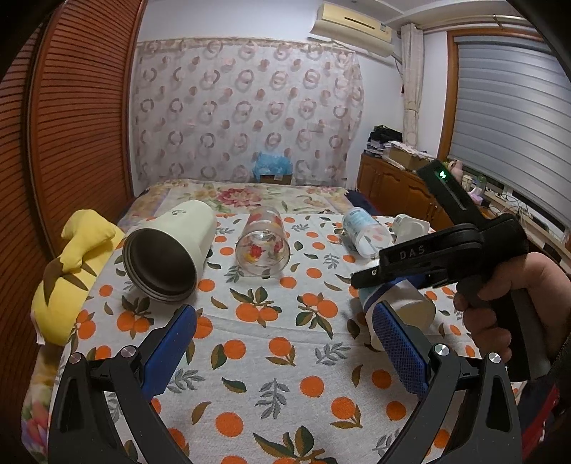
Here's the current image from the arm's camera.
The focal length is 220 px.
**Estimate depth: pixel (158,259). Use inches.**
9.8 inches

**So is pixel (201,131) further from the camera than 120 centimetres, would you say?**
yes

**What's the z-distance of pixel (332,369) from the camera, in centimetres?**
17.4 centimetres

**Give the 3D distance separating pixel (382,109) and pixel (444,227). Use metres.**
1.567 metres

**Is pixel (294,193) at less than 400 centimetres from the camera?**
yes

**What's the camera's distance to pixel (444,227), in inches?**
48.8 inches

